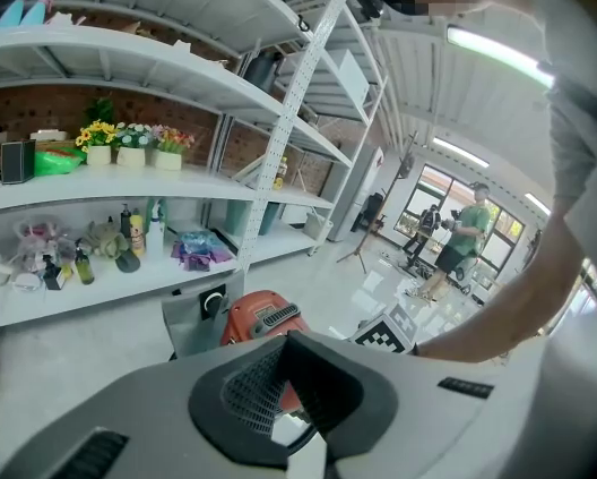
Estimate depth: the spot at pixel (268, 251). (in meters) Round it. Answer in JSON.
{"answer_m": 1.2}
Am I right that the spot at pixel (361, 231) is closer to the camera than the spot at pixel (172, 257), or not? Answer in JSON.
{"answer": false}
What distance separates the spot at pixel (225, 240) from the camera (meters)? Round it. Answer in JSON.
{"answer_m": 1.2}
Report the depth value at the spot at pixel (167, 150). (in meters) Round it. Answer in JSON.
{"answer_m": 0.6}
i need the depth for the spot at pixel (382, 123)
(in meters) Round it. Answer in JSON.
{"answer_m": 3.2}
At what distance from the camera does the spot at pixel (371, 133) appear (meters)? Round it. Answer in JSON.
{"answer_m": 3.1}
